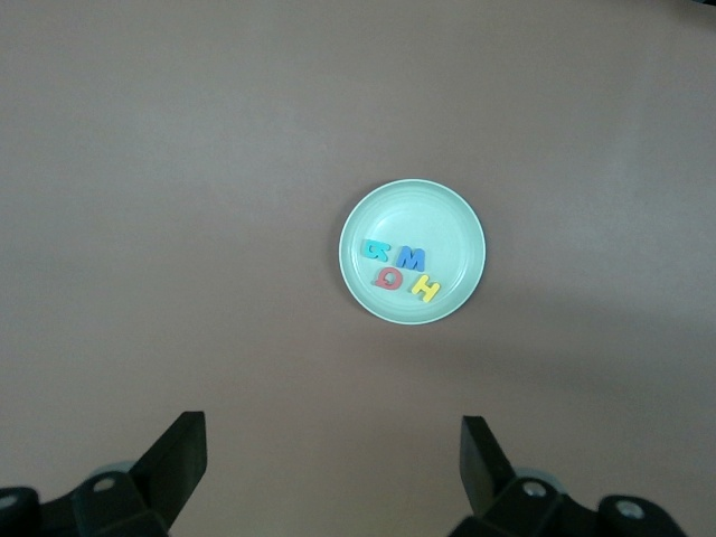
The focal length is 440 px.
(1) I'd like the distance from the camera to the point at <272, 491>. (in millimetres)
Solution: 670 millimetres from the camera.
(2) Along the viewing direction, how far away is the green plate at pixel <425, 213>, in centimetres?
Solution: The depth is 61 centimetres.
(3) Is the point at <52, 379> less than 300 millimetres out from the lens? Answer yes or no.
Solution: no
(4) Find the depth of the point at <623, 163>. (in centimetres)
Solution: I'd estimate 60 centimetres.
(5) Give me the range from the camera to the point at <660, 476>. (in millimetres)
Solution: Around 657 millimetres.
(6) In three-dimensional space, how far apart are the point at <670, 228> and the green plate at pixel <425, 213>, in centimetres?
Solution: My estimate is 35 centimetres.
